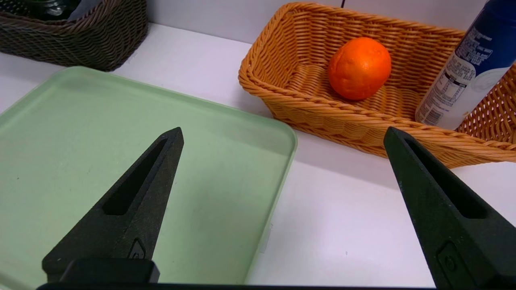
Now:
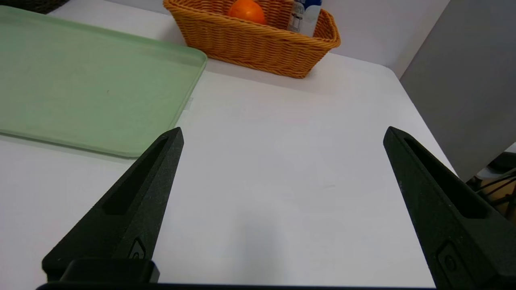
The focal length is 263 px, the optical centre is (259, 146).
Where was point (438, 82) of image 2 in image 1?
out of view
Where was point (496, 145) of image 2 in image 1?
out of view
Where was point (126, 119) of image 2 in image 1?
[180, 279]
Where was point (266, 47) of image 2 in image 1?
hidden
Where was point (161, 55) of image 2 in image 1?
[236, 131]
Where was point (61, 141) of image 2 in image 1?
out of view
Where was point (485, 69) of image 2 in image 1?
out of view
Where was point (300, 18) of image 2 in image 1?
[463, 86]
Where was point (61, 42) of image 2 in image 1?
[124, 116]
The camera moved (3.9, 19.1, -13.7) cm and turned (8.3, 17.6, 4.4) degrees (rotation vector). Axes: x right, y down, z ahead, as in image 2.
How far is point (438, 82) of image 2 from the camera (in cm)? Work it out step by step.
Same point in image 1: out of view, so can't triangulate
Depth by eye ≈ 70.8 cm
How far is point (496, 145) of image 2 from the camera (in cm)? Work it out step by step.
Same point in image 1: out of view, so can't triangulate
Depth by eye ≈ 70.1 cm
